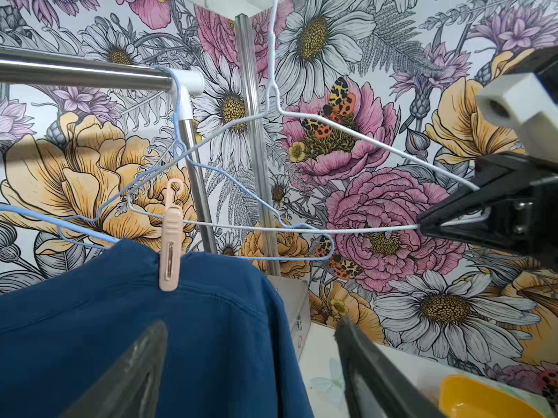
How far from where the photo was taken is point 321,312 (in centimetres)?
89.4

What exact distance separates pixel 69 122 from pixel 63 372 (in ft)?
1.20

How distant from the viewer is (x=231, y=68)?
26.98 inches

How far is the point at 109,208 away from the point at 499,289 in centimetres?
87.8

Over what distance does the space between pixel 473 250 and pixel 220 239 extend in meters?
0.64

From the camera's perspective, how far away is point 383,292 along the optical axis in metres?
0.76

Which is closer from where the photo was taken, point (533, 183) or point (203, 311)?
point (203, 311)

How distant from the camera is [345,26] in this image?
0.59m

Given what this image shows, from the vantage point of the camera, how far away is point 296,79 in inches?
27.03

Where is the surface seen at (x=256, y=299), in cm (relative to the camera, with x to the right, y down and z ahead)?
(-1.8, 6.6, 18.3)

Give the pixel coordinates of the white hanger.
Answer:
[362,230]

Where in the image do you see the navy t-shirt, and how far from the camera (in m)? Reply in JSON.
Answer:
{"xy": [36, 344], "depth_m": 0.146}

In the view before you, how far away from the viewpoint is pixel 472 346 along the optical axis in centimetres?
68.8

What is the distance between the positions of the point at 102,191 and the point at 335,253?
663 mm

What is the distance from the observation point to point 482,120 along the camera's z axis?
54.2cm

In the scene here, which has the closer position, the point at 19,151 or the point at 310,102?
the point at 19,151

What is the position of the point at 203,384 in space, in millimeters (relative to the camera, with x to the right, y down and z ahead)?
(-64, 137, 193)

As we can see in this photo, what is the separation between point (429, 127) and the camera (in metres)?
0.58

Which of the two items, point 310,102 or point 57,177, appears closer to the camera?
point 57,177
